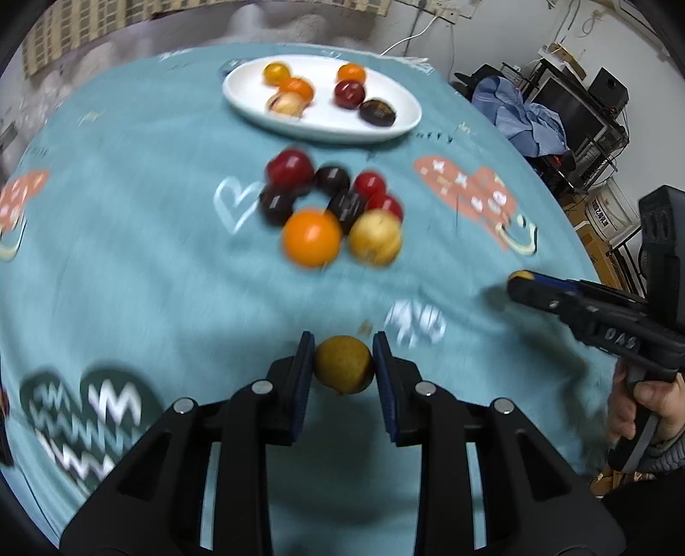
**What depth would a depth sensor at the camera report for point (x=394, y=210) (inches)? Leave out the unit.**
7.7

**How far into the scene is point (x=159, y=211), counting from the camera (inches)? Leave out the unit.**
6.6

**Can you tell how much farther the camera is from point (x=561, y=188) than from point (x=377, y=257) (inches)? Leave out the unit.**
23.1

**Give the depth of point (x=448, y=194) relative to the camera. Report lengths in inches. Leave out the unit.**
9.9

